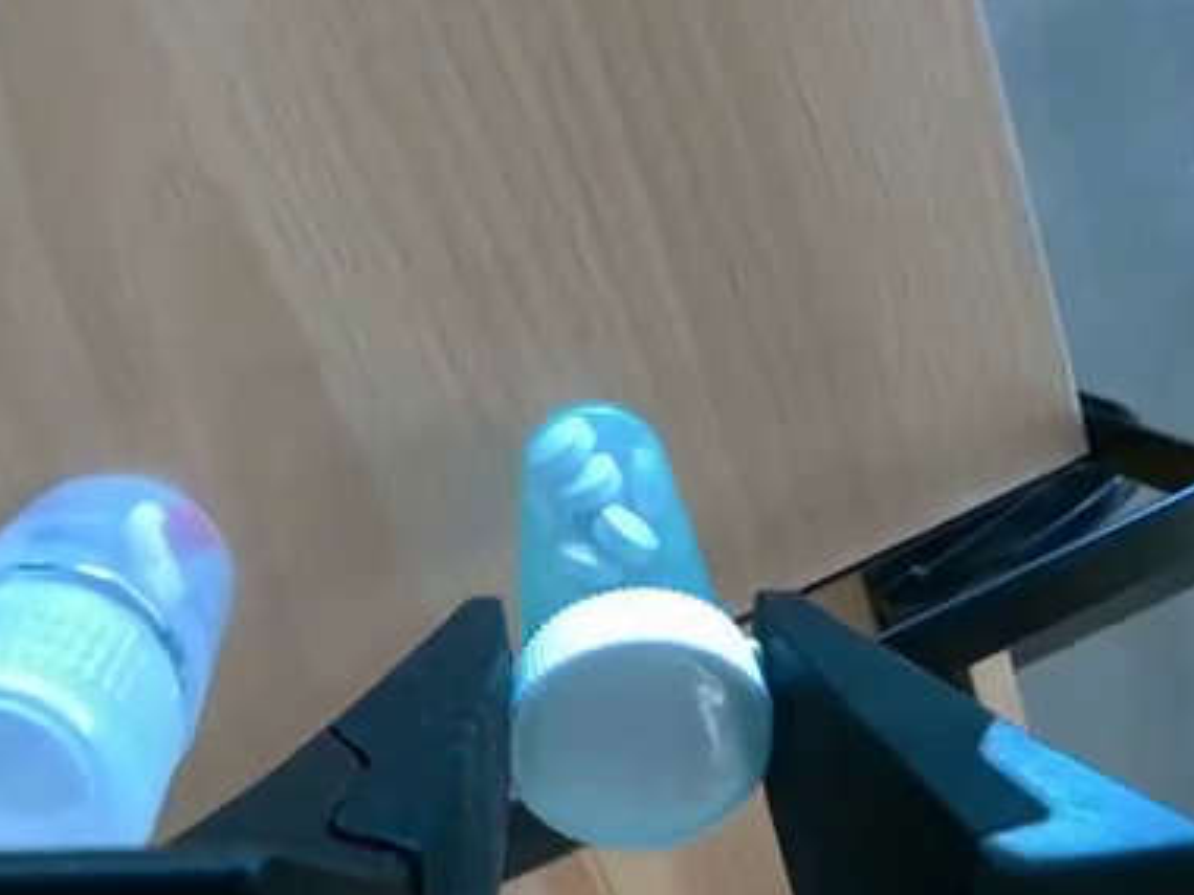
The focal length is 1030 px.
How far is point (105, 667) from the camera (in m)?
0.103
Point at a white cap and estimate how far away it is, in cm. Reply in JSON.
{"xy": [642, 701], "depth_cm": 9.1}
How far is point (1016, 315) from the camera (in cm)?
17.0
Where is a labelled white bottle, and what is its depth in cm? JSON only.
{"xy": [1, 739], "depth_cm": 9.4}
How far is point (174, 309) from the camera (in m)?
0.146
